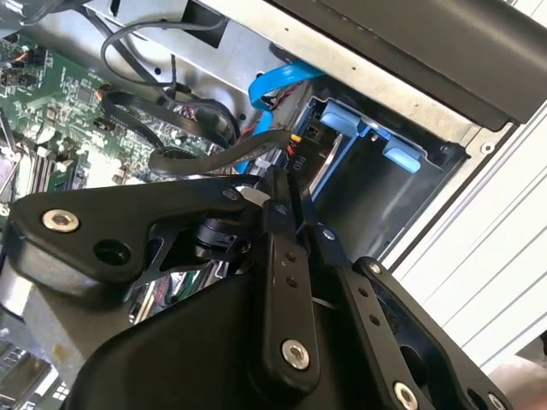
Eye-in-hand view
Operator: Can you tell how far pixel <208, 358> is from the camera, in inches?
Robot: Maybe 2.6 inches.
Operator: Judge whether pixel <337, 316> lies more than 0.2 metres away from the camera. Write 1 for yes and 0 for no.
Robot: 0
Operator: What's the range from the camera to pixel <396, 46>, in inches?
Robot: The depth is 4.7 inches.
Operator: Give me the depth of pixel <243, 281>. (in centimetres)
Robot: It's 9.0 centimetres away.
